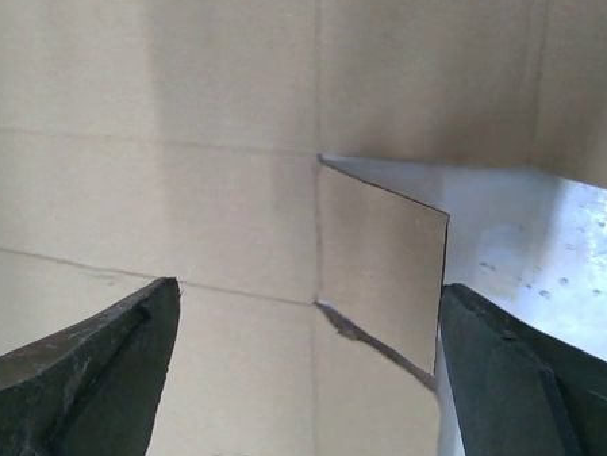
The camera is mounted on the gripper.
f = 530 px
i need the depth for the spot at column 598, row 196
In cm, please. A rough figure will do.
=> about 15 cm
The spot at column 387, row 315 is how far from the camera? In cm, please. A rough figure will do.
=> about 19 cm
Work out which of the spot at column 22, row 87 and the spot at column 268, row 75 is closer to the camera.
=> the spot at column 268, row 75
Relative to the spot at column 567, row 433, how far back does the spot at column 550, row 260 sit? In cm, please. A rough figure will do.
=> about 9 cm
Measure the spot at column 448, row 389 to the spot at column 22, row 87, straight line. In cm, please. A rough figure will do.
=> about 20 cm
